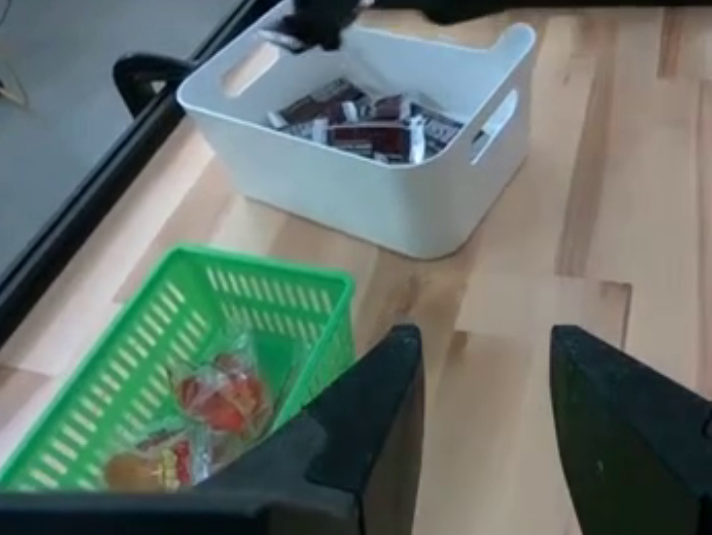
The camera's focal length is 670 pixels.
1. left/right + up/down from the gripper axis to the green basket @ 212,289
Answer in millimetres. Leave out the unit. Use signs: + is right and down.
(-126, 93)
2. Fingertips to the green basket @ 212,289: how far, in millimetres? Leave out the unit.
277
